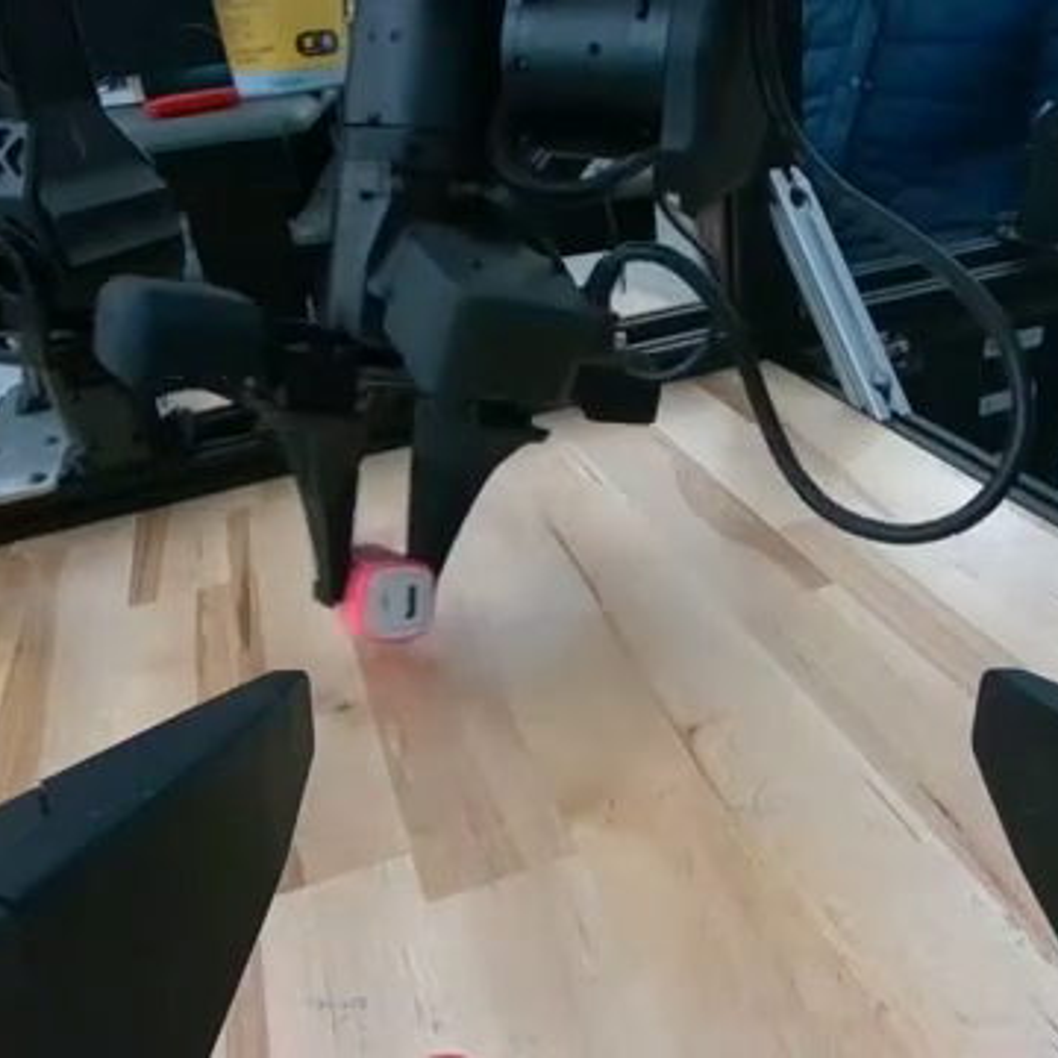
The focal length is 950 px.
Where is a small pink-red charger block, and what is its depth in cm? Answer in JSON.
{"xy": [386, 598], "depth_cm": 33.5}
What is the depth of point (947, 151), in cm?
116.0
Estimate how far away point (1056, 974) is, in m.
0.217
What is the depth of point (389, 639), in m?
0.342
